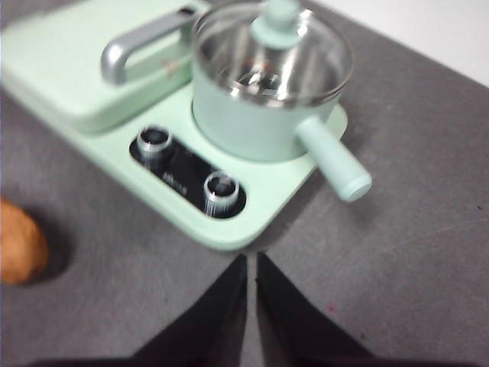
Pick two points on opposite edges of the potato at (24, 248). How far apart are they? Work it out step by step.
Actual size: about 6.1 cm
Edge pixels: (23, 211), (25, 282)
Apparent size = sqrt((25 - 23)^2 + (282 - 211)^2) = 71 px
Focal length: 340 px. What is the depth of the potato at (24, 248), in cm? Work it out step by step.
Distance = focal length * actual size / apparent size = 340 * 6.1 / 71 = 29.2 cm
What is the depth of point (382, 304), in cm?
35.7
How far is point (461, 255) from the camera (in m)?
0.407
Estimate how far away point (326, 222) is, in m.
0.403
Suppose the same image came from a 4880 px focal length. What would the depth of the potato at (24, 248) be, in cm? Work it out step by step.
Distance = focal length * actual size / apparent size = 4880 * 6.1 / 71 = 419.3 cm
